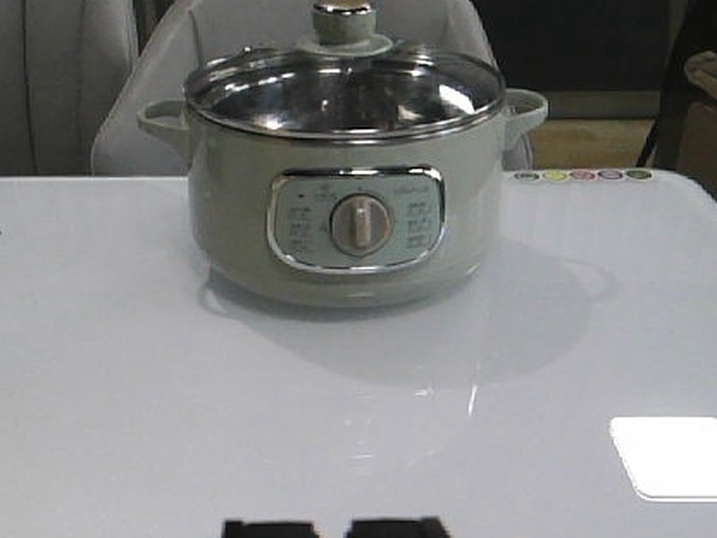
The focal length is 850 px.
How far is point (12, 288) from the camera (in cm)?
67.2
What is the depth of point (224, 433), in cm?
51.0
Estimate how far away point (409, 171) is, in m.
0.556
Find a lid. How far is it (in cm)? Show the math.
Location: (354, 85)
Edge pixels: (200, 69), (495, 69)
Size in pixels = 495 - 200 = 295 px
Real size ~ 22.5 cm
Depth = focal length * real size / size in pixels = 850 * 22.5 / 295 = 64.8 cm
